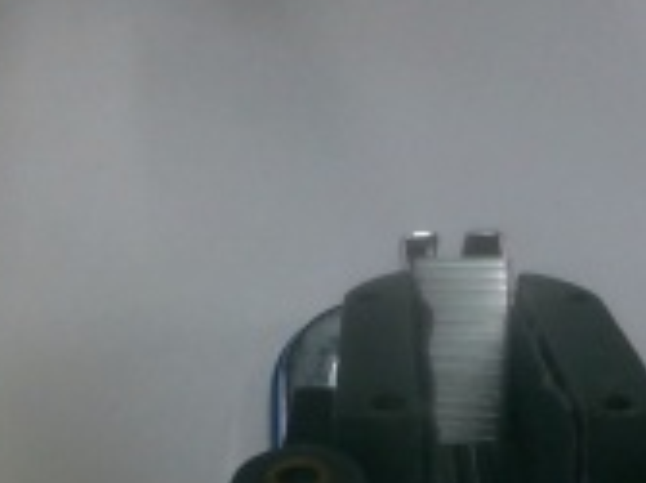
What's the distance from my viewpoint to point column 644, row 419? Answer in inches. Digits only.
2.7
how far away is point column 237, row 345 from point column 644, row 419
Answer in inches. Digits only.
3.8
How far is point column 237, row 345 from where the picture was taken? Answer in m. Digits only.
0.156
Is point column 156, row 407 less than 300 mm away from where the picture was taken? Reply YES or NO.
YES
